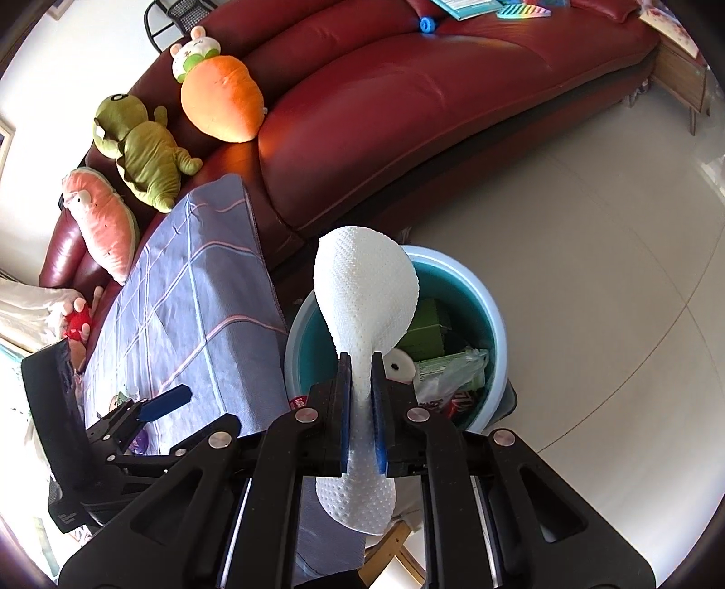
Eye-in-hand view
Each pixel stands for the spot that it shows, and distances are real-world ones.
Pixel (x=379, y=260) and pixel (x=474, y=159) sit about 56 cm from each other.
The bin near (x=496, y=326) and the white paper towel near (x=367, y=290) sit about 15 cm from each other.
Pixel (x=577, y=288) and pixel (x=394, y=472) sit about 72 cm from each other.
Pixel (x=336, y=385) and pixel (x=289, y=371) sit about 22 cm from each other.
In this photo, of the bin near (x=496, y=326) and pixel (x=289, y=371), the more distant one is pixel (x=289, y=371).
